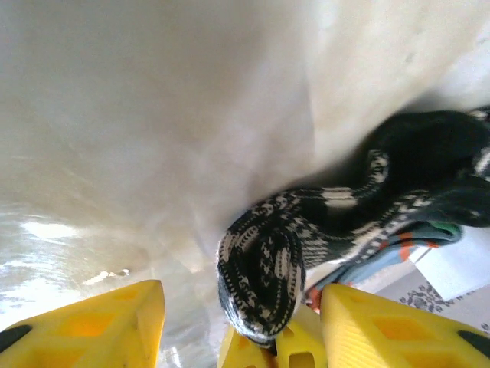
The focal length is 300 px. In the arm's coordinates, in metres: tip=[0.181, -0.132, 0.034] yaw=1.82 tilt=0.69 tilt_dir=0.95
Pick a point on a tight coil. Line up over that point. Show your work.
Tight coil: pixel (263, 280)
Where the gripper would land: (242, 296)
Error right in the picture ≈ 0.008 m
Error up in the picture ≈ 0.002 m
Picture right, in the arm's axes = (cos(yaw), sin(yaw)) = (cos(1.82), sin(1.82)) = (-0.247, 0.969)
Picture up, in the arm's axes = (-sin(yaw), cos(yaw)) = (-0.969, -0.247)
Move = error right × picture right + error up × picture up = 0.008 × (-0.247, 0.969) + 0.002 × (-0.969, -0.247) = (-0.004, 0.007) m
Target = tip + move = (0.181, -0.132) + (-0.004, 0.007) = (0.177, -0.125) m
Distance to move = √((-0.004)² + 0.007²) = 0.008 m
Lined up before the move (within 0.02 m)? 0.008 < 0.02, so yes
